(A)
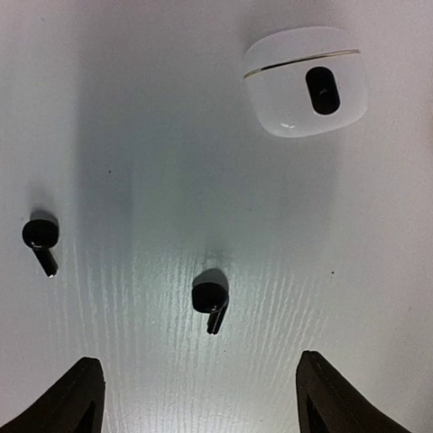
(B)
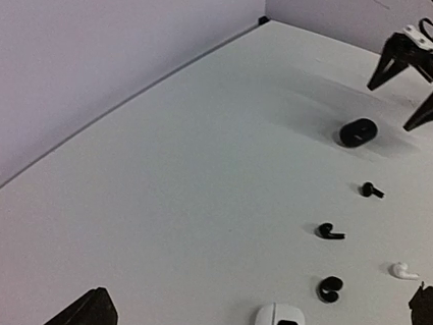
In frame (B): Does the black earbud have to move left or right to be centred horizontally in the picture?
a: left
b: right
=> a: left
